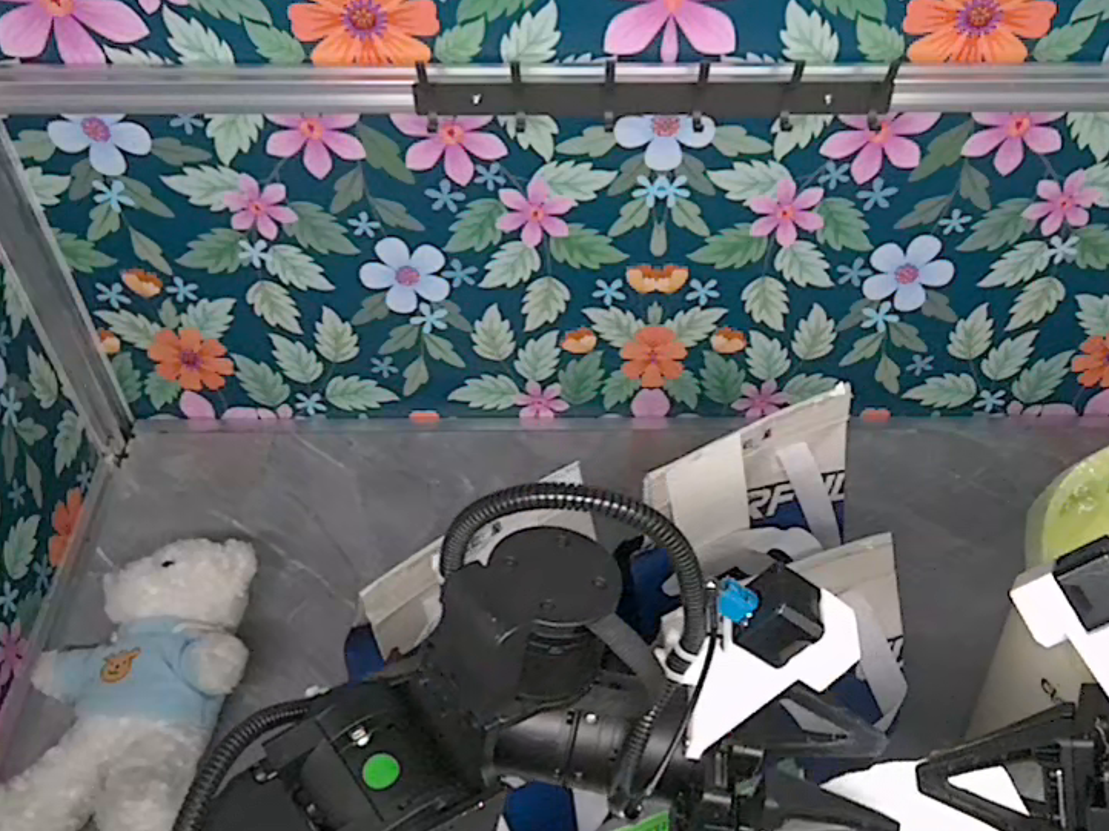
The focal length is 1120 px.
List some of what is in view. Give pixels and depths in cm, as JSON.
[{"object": "white teddy bear blue shirt", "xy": [140, 696], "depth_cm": 94.2}]
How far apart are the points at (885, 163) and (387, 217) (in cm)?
46.6
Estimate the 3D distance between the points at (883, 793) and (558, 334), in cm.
72.8
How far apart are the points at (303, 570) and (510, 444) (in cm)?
26.3
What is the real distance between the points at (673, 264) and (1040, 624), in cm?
69.9
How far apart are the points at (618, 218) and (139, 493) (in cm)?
57.0
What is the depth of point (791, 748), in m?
0.57
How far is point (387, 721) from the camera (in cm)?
48.4
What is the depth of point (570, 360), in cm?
120.5
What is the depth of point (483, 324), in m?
1.17
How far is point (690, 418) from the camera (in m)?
1.26
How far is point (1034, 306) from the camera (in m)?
1.15
